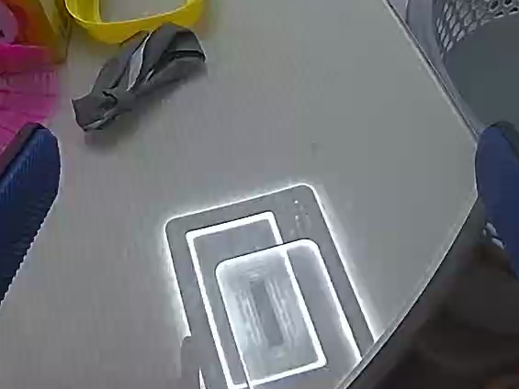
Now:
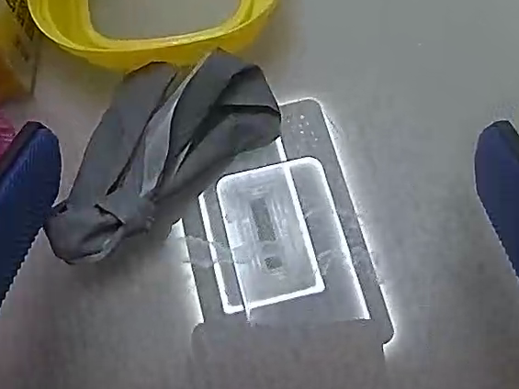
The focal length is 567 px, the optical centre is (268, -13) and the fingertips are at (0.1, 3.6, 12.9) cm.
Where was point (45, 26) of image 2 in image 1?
[75, 15]
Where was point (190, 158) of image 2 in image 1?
[154, 76]
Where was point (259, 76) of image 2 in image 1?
[192, 36]
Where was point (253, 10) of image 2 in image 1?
[191, 0]
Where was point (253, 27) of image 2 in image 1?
[191, 10]
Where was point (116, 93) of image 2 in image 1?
[114, 52]
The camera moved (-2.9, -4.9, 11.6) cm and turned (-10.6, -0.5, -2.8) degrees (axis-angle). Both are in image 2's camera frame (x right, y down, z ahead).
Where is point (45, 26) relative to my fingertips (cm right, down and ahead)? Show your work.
In image 1: (75, 15)
Lens distortion: large, but it mostly cancels out here
With the camera's turn undone = (75, 15) rotated by (10.6, 0.5, 2.8) degrees = (80, -100)
Shift in y = -100 - 26 = -126 px
Pixels from centre = -100 - (-13) = -87 px
Depth = (focal length · move down - pixels from centre · move ahead) / shift = (567 · (-4.9) - (-87) · 11.6) / (-126) = (-2778.3 - (-1009.2)) / (-126) = -1769.1 / (-126) = 14.0 cm
Right of the camera ≈ -5.8 cm
Down from the camera ≈ 1.0 cm
Offset = (right, down, depth) - fingertips = (-5.8, 1.0, 14.0) - (0.1, 3.6, 12.9) = (-5.9, -2.6, 1.1) cm
Between the fingers? no
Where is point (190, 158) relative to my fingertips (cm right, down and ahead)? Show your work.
In image 1: (154, 76)
Lens distortion: small
With the camera's turn undone = (154, 76) rotated by (10.6, 0.5, 2.8) degrees = (159, -35)
Shift in y = -35 - 158 = -193 px
Pixels from centre = -35 - (-13) = -22 px
Depth = (focal length · move down - pixels from centre · move ahead) / shift = (567 · (-4.9) - (-22) · 11.6) / (-193) = (-2778.3 - (-255.2)) / (-193) = -2523.1 / (-193) = 13.1 cm
Right of the camera ≈ -1.9 cm
Down from the camera ≈ 4.1 cm
Offset = (right, down, depth) - fingertips = (-1.9, 4.1, 13.1) - (0.1, 3.6, 12.9) = (-2.0, 0.5, 0.2) cm
Between the fingers? yes
